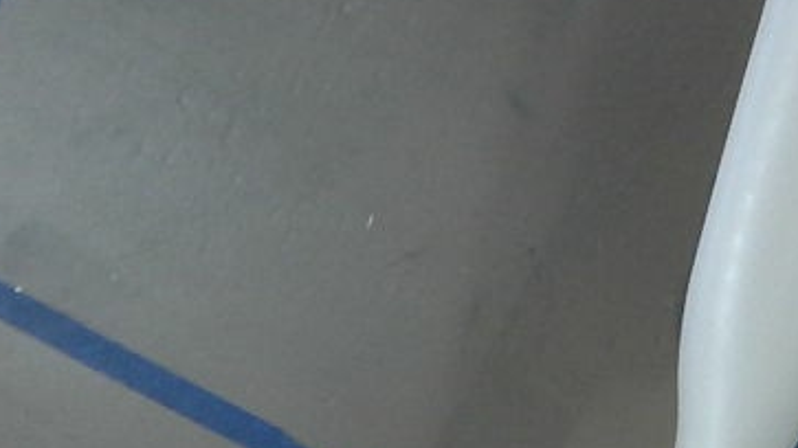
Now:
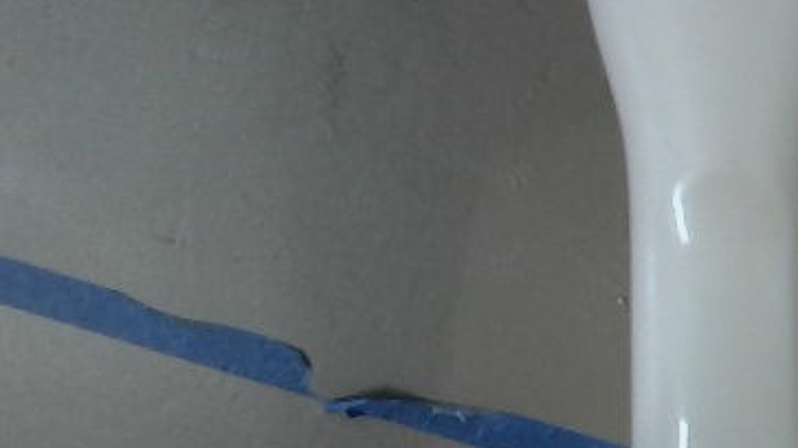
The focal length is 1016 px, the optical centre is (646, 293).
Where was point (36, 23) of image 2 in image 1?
[277, 244]
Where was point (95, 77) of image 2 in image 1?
[307, 286]
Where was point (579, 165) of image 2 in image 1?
[622, 406]
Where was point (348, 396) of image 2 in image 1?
out of view
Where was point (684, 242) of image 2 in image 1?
out of view
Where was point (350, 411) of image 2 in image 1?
out of view
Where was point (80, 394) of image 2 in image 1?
out of view
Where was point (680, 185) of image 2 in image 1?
out of view
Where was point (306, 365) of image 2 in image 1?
out of view
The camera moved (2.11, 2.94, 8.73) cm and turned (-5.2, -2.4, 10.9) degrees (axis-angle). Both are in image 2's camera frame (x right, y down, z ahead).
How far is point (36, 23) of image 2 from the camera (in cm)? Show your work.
In image 1: (277, 244)
Lens distortion: small
Corrected for the turn = (277, 244) rotated by (5.2, 2.4, -10.9) degrees = (311, 219)
Parallax in x = 311 − 36 = 275 px
Pixels from centre = 311 − 646 = -335 px
Depth = (focal length × move right − pixels from centre × move ahead) ÷ parallax = (1016 × 2.11 − (-335) × 8.73) ÷ 275 = (2143.76 − (-2924.55)) ÷ 275 = 5068.31 ÷ 275 = 18.4 cm
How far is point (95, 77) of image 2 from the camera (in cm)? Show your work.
In image 1: (307, 286)
Lens distortion: small
Corrected for the turn = (307, 286) rotated by (5.2, 2.4, -10.9) degrees = (349, 254)
Parallax in x = 349 − 95 = 254 px
Pixels from centre = 349 − 646 = -297 px
Depth = (focal length × move right − pixels from centre × move ahead) ÷ parallax = (1016 × 2.11 − (-297) × 8.73) ÷ 254 = (2143.76 − (-2592.81)) ÷ 254 = 4736.57 ÷ 254 = 18.6 cm
